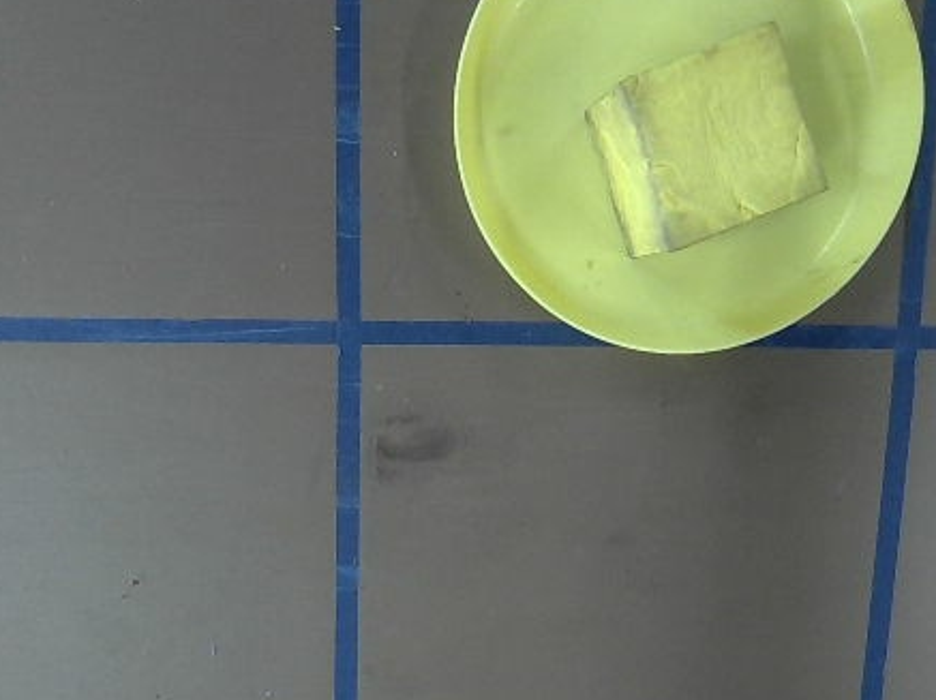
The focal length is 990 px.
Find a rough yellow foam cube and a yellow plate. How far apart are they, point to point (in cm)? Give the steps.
Rough yellow foam cube: pixel (703, 135), depth ≈ 34.2 cm
Yellow plate: pixel (555, 35), depth ≈ 39.2 cm
Gap in the image plane ≈ 7.2 cm
Depth gap = 39.2 - 34.2 = 5.0 cm
Total distance = sqrt(gap in the image plane^2 + depth gap^2) = sqrt(7.2^2 + 5.0^2) = 8.8 cm
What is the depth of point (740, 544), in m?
0.433
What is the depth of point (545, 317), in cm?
41.4
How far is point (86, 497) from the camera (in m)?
0.424
